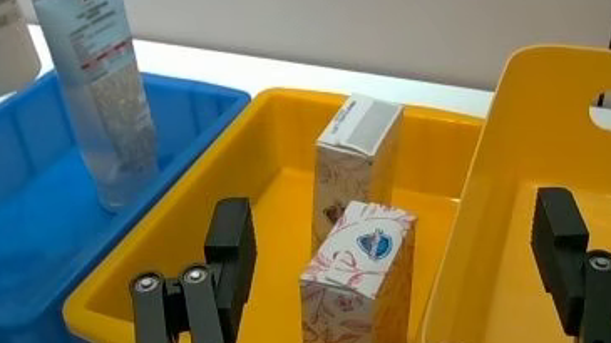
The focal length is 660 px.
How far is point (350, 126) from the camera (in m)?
0.39
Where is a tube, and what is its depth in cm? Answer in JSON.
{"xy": [81, 12], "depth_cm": 38.0}
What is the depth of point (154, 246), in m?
0.37
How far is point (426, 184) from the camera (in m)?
0.49
